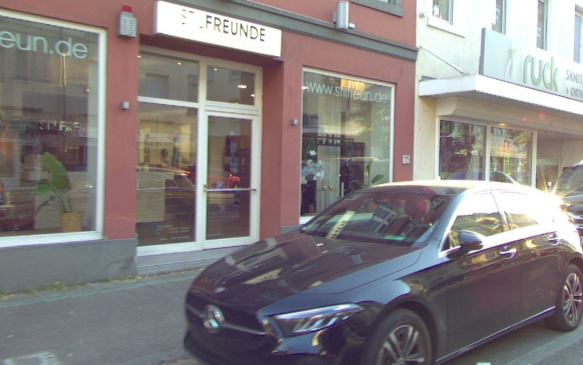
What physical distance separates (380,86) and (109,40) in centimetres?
578

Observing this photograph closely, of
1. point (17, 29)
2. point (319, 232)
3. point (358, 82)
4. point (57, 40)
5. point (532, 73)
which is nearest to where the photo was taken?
point (319, 232)

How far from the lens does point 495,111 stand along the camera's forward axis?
450 inches

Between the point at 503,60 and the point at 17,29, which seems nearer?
the point at 17,29

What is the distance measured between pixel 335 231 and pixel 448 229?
3.21ft

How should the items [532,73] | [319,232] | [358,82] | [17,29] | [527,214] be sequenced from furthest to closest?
[532,73] > [358,82] > [17,29] > [527,214] > [319,232]

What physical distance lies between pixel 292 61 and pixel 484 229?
4684mm

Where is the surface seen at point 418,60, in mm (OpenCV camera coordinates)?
(2568, -2374, 10334)

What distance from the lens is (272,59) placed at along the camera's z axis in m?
8.13

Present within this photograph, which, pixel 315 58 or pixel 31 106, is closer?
pixel 315 58

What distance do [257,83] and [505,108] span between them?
6311 mm

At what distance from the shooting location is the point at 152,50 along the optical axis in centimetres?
724

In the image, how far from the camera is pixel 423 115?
10507mm

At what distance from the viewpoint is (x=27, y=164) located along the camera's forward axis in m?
8.99

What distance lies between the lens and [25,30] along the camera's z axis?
6.33 m

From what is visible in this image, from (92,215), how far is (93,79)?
5.56ft

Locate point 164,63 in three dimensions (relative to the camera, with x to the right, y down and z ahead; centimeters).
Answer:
(-212, -191, 856)

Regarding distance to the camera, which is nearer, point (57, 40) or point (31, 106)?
point (57, 40)

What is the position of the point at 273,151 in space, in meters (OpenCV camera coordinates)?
(-0.30, -0.48, 8.35)

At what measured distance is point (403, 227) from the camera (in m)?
5.55

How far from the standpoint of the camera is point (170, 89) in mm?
11334

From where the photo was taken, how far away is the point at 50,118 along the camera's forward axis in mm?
10710

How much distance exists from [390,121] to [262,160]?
2.96 m
